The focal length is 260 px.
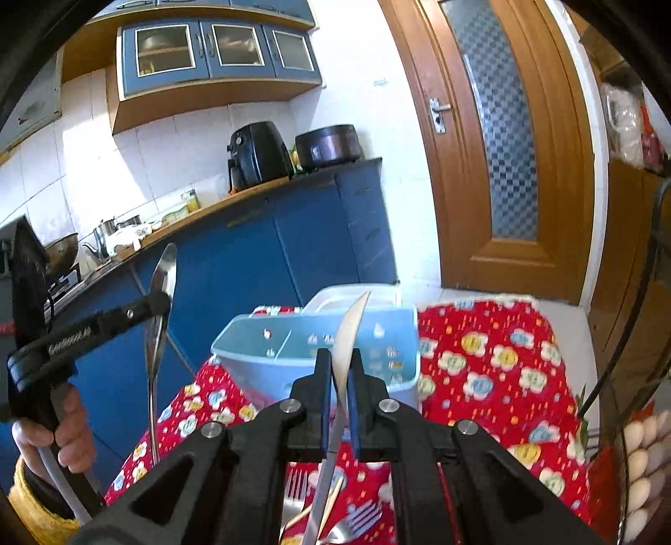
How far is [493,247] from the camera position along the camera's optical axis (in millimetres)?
1132

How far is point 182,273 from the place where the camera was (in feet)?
1.929

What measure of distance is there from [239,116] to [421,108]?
0.947 m

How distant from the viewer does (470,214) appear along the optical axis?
1120 millimetres

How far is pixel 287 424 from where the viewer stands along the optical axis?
70 mm

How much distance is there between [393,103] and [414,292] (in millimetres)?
1090

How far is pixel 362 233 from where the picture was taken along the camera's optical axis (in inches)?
48.70

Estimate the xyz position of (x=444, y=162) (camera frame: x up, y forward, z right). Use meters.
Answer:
(0.623, 1.051, 0.519)

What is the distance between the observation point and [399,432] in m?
0.064

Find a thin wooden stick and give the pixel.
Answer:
[331,499]

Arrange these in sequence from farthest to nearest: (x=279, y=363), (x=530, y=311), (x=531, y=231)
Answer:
(x=531, y=231)
(x=530, y=311)
(x=279, y=363)

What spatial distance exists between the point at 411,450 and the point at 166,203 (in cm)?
123.0

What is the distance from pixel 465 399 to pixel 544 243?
3.836 feet

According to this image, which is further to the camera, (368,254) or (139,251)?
(368,254)

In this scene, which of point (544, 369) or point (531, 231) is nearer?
point (544, 369)

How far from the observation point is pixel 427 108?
939 millimetres

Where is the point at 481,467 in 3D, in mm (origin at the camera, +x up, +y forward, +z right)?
(-45, 46, 37)

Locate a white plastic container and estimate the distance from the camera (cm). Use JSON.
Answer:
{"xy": [348, 294], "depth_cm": 39.0}

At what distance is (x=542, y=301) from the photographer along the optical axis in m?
1.074
